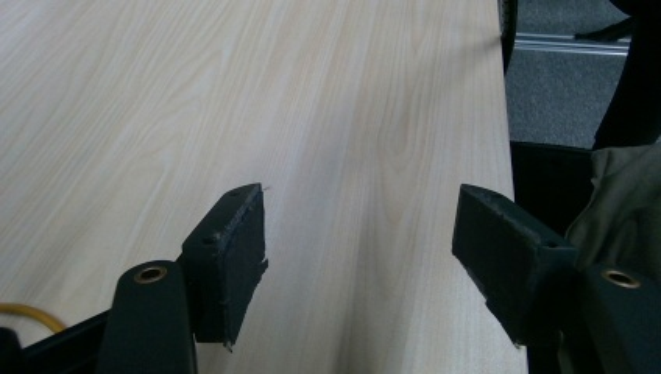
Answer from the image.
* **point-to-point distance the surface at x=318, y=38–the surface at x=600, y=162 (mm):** 296
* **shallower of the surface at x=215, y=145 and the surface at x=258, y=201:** surface at x=258, y=201
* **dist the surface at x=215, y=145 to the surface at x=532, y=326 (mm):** 222
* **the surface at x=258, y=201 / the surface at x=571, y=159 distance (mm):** 429
